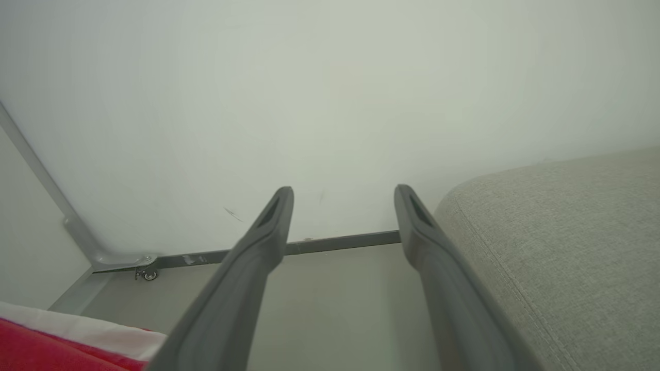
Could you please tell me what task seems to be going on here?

Possibly moving or picking up fabric

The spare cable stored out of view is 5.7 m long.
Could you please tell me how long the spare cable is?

5.7 m

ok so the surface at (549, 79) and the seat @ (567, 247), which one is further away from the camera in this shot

the surface at (549, 79)

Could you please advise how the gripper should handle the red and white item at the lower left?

Pinch a loose edge gently and lift slowly so that it doesn't snag.

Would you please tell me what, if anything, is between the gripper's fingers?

The gripper's fingers are open and don't appear to be holding anything.

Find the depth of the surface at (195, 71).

about 0.553m

